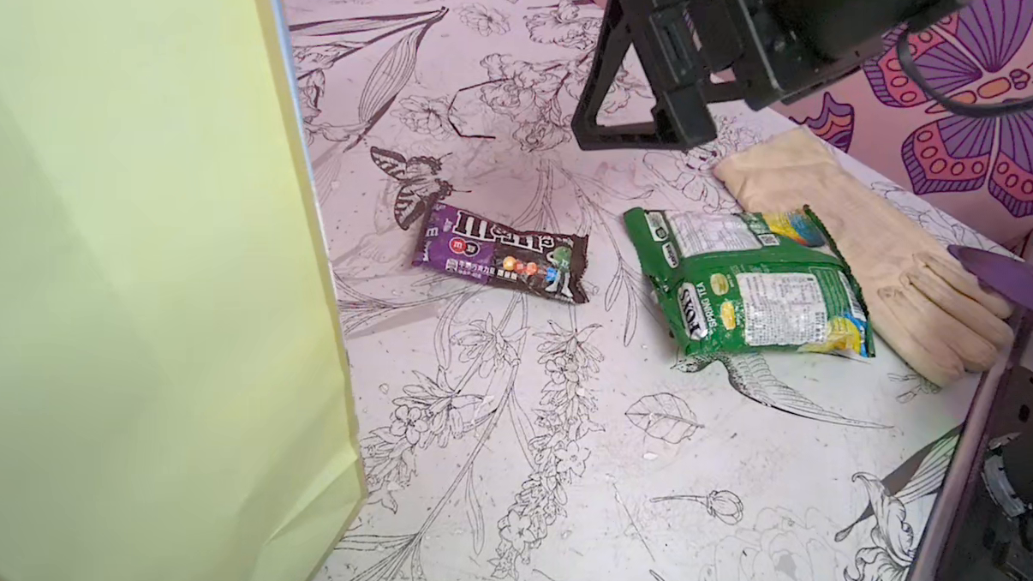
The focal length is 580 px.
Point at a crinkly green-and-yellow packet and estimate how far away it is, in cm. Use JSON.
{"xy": [743, 274], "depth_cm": 39.8}
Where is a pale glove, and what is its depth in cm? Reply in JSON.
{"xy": [938, 317], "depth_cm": 44.2}
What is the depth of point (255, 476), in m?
0.20
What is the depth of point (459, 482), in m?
0.32
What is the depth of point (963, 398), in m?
0.41
